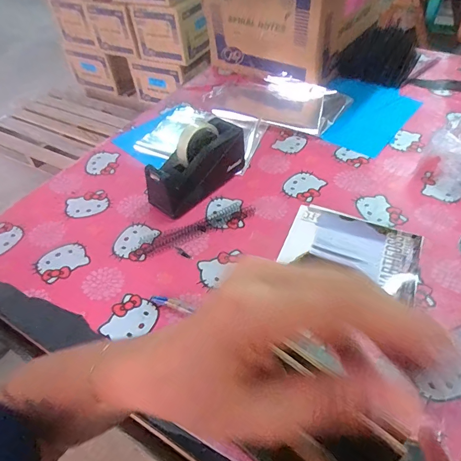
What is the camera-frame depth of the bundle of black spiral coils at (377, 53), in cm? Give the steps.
Edge pixels: (339, 57), (418, 57)
Actual size across the view ≈ 21.5 cm
Size in the image = 418 − 339 = 79 px
Focal length ≈ 370 px
Depth = focal length × actual size / size in the image = 370 × 21.5 / 79 = 100.7 cm
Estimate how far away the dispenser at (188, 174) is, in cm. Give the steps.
Edge pixels: (151, 205), (238, 126)
Actual size across the view ≈ 21.4 cm
Size in the image = √((238 − 151)² + (205 − 126)²) = 118 px
Depth = focal length × actual size / size in the image = 370 × 21.4 / 118 = 67.1 cm
